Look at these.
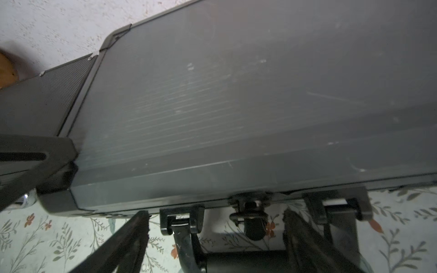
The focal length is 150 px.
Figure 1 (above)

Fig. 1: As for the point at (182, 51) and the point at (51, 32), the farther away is the point at (51, 32).
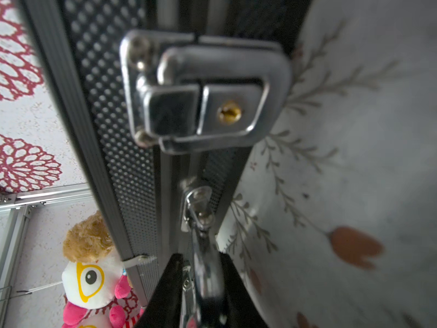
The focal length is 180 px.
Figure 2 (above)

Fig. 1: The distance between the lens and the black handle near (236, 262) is 12 cm.
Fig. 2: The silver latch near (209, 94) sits 4 cm from the camera.
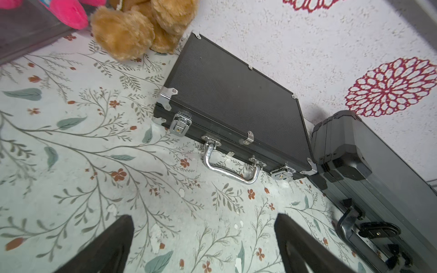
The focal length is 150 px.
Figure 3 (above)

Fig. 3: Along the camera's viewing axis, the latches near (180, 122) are 22 cm out.
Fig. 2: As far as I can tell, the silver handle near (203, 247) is 7 cm from the camera.
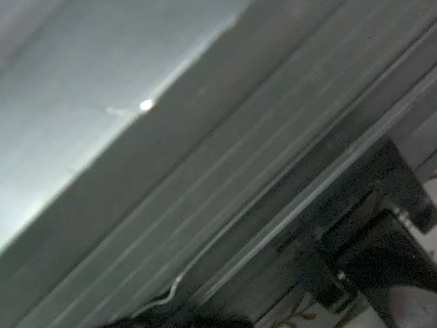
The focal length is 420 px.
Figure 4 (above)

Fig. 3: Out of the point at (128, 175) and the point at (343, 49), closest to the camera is the point at (128, 175).
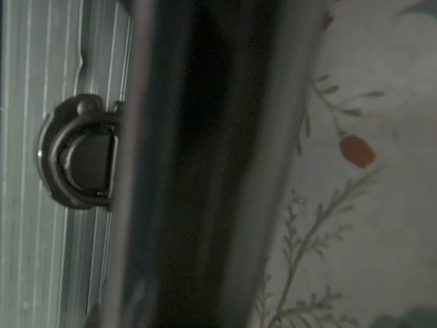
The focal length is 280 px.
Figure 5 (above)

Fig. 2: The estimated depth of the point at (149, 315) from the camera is 6 cm.
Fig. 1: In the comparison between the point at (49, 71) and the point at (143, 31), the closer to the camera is the point at (143, 31).
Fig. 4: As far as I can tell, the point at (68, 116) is 7 cm from the camera.
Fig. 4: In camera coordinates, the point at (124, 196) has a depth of 7 cm.
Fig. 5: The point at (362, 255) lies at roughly 8 cm from the camera.
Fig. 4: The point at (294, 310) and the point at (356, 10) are 11 cm apart.
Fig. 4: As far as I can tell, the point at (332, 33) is 6 cm from the camera.
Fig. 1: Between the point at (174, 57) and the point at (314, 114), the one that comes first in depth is the point at (314, 114).
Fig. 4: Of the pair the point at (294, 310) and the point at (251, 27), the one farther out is the point at (294, 310).
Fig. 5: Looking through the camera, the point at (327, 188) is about 8 cm away.
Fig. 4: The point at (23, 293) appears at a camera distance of 8 cm.
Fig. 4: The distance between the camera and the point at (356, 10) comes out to 6 cm.
